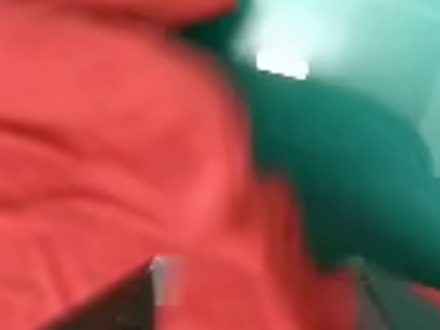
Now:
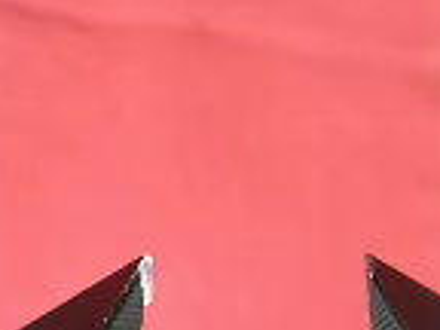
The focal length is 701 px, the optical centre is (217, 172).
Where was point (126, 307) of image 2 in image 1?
on the gripper
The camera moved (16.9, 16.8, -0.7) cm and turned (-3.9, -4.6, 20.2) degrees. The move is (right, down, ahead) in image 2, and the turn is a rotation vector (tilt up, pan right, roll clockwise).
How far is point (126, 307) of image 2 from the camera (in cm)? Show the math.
Match in image 1: it moves with the camera, so can't triangulate
Depth by eye ≈ 14.1 cm
